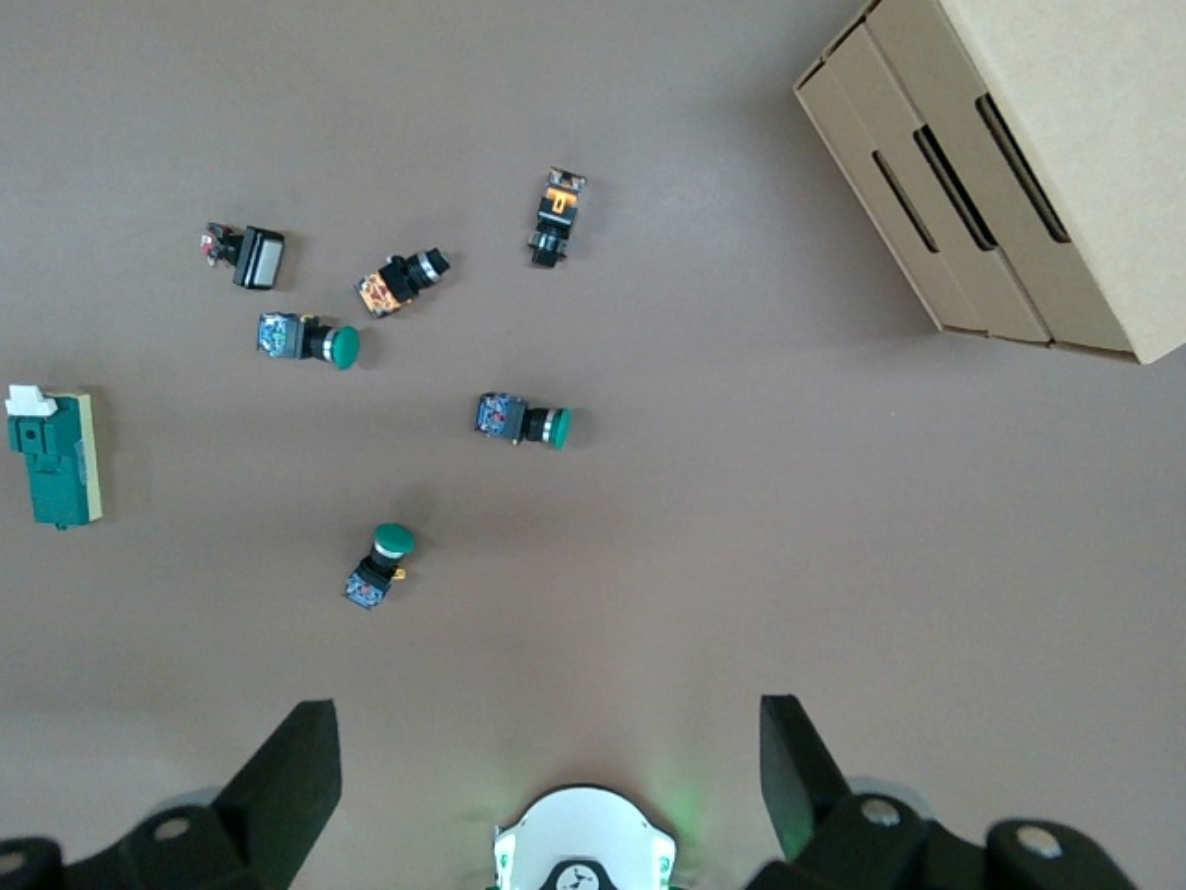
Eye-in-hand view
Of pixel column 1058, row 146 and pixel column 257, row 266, pixel column 1058, row 146 is higher.
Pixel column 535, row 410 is nineteen millimetres above the floor.
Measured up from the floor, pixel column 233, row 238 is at nineteen millimetres.
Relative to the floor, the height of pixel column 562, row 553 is zero millimetres.
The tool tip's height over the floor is four hundred ninety-two millimetres.
